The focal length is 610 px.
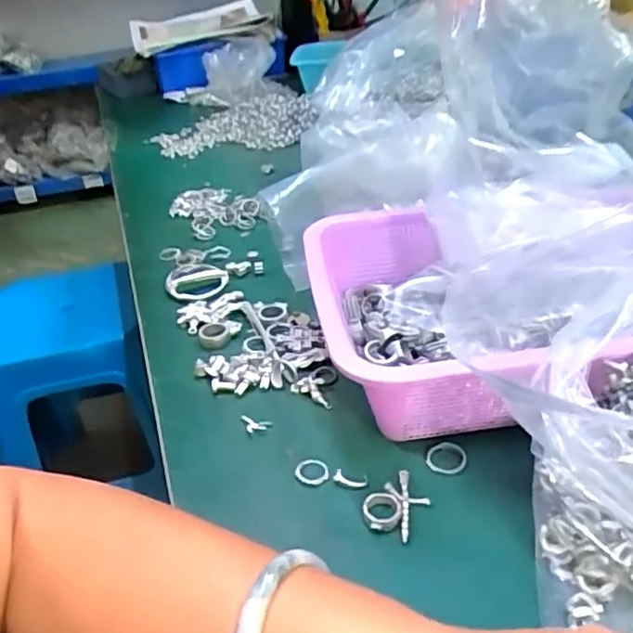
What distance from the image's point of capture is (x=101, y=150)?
2331 mm

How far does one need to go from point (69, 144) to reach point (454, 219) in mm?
2376

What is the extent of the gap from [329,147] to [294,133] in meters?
0.303

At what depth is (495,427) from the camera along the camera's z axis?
1.290 ft

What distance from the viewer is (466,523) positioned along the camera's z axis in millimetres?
342

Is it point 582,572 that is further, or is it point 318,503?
point 318,503

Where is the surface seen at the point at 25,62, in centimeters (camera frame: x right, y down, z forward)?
(-107.0, -93.4, 225.1)

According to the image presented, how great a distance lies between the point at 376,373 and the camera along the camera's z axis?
0.328 m

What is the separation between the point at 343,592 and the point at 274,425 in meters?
0.182

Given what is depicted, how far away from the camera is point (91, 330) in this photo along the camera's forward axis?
1.002 metres

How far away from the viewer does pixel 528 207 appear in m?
0.391

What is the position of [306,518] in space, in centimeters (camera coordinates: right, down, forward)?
(-0.6, 11.7, 35.5)

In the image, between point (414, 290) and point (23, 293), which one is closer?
point (414, 290)

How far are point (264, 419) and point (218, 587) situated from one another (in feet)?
0.567

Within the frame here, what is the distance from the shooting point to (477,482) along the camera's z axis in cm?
36.3

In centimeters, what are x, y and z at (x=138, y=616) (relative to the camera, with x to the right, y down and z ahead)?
(-7.4, 12.4, 25.4)

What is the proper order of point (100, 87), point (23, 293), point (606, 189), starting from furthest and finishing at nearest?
point (100, 87) → point (23, 293) → point (606, 189)

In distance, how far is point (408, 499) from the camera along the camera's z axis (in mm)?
351

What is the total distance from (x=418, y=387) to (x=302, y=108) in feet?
2.435

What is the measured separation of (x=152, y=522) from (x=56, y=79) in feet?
7.930

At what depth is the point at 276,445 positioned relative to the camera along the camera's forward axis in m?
0.404

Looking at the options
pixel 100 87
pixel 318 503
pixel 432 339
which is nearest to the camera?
pixel 318 503

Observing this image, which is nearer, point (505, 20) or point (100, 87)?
point (505, 20)
